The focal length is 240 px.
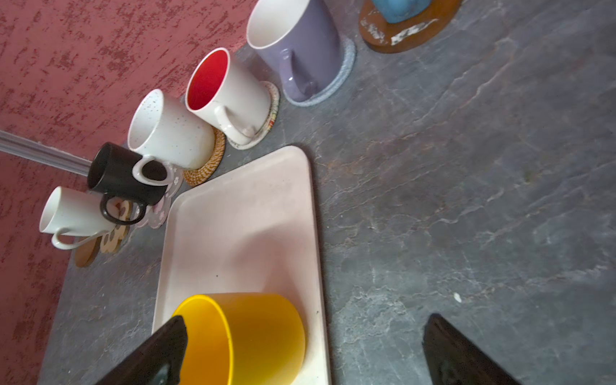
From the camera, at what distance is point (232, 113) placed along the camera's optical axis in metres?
0.30

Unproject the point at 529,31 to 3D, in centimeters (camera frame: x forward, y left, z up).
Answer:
(20.9, -18.6, 12.6)

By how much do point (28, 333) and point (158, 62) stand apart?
675 millimetres

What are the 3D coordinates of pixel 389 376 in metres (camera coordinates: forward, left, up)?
(0.192, -0.064, -0.135)

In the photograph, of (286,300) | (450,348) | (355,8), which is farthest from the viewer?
(355,8)

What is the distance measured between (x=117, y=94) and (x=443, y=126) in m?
0.67

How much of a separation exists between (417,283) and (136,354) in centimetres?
19.2

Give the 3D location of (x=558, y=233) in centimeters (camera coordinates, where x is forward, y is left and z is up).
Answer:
(16.6, -16.7, -2.6)

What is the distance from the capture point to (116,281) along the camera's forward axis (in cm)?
45.7

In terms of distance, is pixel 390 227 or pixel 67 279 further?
pixel 67 279

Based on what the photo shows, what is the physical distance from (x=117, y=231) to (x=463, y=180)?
1.997ft

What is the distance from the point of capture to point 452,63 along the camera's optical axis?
23.6cm

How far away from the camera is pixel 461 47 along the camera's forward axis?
23.5cm

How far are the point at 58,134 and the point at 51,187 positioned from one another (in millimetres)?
152

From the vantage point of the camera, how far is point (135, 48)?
18.16 inches

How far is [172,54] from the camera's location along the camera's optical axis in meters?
0.48

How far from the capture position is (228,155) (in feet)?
1.25

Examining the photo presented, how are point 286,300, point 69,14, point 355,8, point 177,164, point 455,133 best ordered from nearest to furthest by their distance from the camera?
point 455,133, point 286,300, point 355,8, point 177,164, point 69,14

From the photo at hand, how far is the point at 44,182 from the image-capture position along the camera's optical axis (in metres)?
0.66

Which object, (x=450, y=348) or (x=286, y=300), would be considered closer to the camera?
(x=450, y=348)

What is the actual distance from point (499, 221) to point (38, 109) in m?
0.88

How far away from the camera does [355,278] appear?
0.745 ft

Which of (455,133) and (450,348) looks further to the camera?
(455,133)
